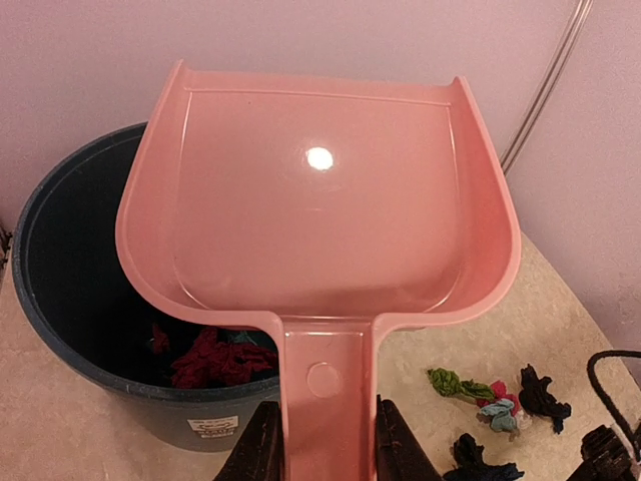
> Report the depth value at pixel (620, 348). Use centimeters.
Pixel (620, 348) sits about 62 cm away.
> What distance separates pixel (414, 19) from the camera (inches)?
Somewhere near 20 in.
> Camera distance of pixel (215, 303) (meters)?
Somewhere near 0.12 m.
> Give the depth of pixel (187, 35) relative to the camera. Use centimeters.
The depth is 39 cm.
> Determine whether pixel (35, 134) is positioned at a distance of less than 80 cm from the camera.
yes
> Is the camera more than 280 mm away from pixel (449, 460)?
yes
